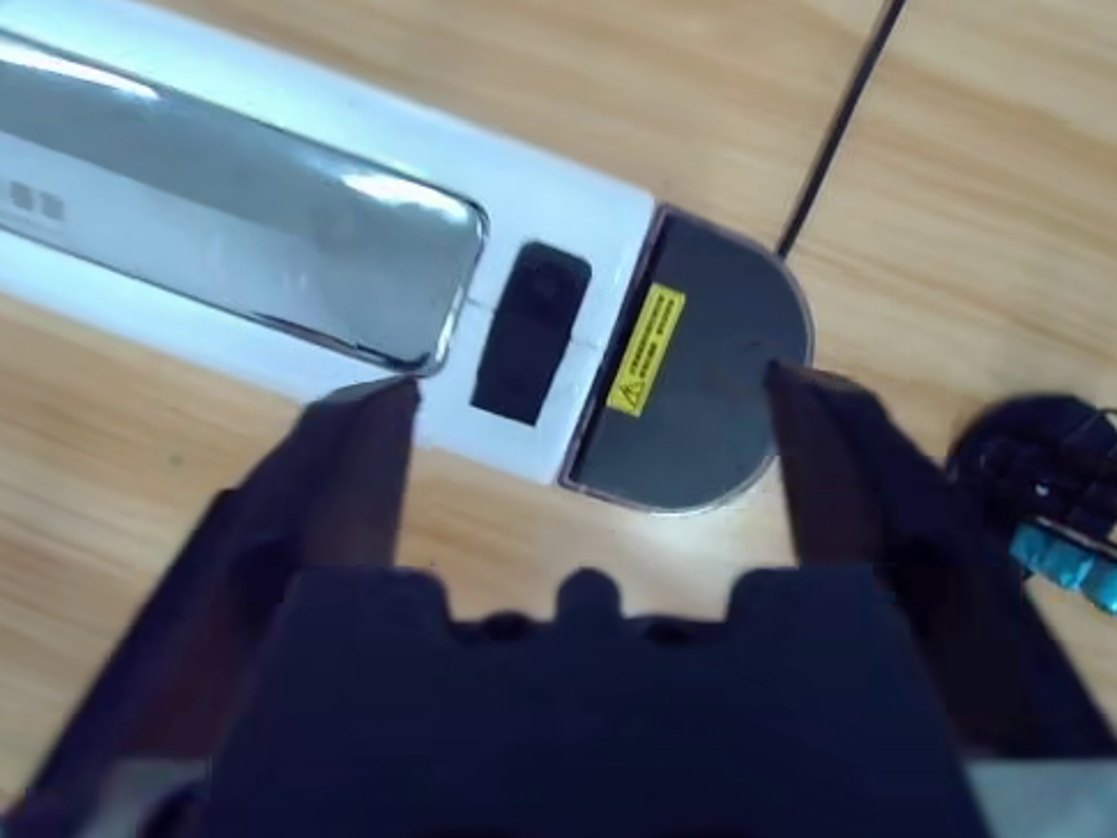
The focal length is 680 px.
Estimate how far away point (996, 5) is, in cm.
37.8
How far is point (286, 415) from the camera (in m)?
0.404
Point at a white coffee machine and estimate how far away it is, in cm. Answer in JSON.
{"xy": [213, 222], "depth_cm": 17.6}
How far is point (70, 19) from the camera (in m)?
0.180
